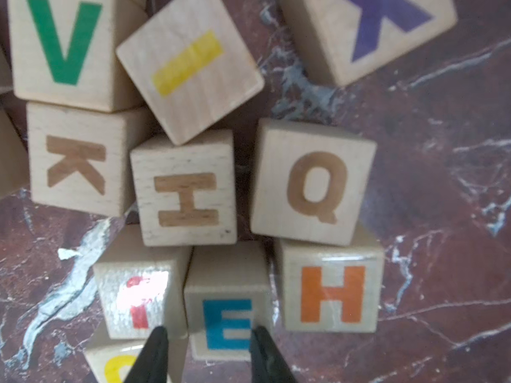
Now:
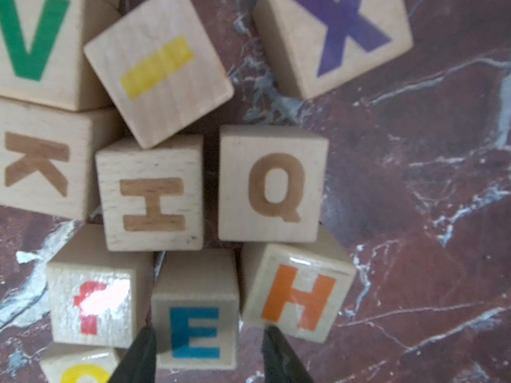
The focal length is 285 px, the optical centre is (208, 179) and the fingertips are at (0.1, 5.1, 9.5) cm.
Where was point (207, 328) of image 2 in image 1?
[240, 319]
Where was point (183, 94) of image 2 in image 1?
[213, 89]
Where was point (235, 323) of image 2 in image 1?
[269, 315]
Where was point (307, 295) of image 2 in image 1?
[340, 288]
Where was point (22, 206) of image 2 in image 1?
[63, 205]
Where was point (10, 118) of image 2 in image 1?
[51, 122]
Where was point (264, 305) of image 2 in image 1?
[299, 299]
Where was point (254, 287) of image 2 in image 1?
[285, 278]
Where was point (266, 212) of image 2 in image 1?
[303, 210]
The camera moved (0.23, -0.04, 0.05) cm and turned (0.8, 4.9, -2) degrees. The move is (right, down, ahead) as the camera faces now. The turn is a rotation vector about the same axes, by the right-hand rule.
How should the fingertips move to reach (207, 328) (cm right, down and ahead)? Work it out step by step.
Same point in image 1: (240, 319)
Lens distortion: small
With the camera's turn undone = (240, 319) rotated by (-0.8, -4.9, 2) degrees = (211, 324)
Shift in x = 211 - 207 = 4 px, too small to triangulate
Estimated depth: about 9.3 cm
Right of the camera: about 0.0 cm
Down from the camera: about 4.6 cm
From the fingertips = (right, down, depth) - fingertips = (0.0, 4.6, 9.3) - (0.1, 5.1, 9.5) = (-0.1, -0.5, -0.2) cm
Between the fingers? yes
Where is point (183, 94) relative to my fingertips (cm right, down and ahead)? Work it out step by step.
Same point in image 1: (213, 89)
Lens distortion: small
With the camera's turn undone = (213, 89) rotated by (-0.8, -4.9, 2) degrees = (192, 93)
Shift in x = 192 - 183 = 9 px, too small to triangulate
Estimated depth: about 7.6 cm
Right of the camera: about -0.7 cm
Down from the camera: about -2.1 cm
From the fingertips = (right, down, depth) - fingertips = (-0.7, -2.1, 7.6) - (0.1, 5.1, 9.5) = (-0.8, -7.2, -1.9) cm
Between the fingers? no
